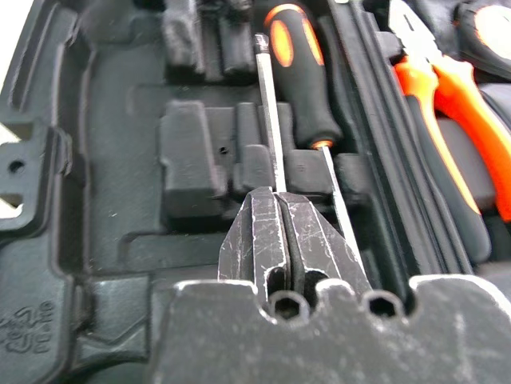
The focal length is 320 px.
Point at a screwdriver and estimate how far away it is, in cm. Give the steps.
Pixel: (299, 63)
Endpoints: (296, 143), (341, 132)
Size in pixels = √((341 − 296)² + (143 − 132)²) = 46 px
Real size ≈ 2.1 cm
Distance from the camera = focal length × real size ÷ size in pixels = 320 × 2.1 ÷ 46 = 14.6 cm
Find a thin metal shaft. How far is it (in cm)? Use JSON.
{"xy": [263, 58], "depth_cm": 15.2}
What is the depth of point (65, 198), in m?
0.110
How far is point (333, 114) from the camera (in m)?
0.145
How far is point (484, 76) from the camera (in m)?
0.169
